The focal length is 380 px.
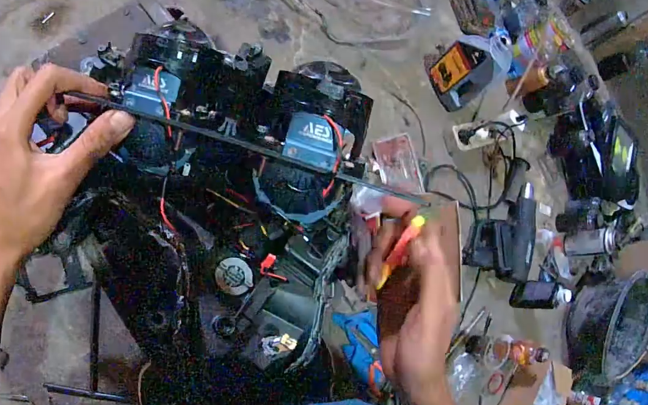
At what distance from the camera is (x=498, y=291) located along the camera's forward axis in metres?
0.810

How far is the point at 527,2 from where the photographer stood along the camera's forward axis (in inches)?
34.22

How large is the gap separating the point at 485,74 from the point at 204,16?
0.591 metres

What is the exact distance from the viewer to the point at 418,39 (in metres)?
0.833

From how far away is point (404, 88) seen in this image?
2.588 feet

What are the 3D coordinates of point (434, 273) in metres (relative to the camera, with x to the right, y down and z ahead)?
(0.086, 0.053, 0.274)

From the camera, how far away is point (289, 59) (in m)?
0.741

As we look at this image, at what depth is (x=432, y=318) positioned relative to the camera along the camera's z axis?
26.6 cm

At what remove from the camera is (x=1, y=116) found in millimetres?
168

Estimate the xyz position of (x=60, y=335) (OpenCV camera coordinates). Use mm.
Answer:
(-456, 254, 522)

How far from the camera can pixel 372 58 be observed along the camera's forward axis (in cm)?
78.1

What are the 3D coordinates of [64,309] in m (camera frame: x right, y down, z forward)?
(-0.448, 0.202, 0.531)

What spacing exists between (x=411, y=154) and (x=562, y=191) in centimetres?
57.3

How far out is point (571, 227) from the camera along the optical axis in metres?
0.913
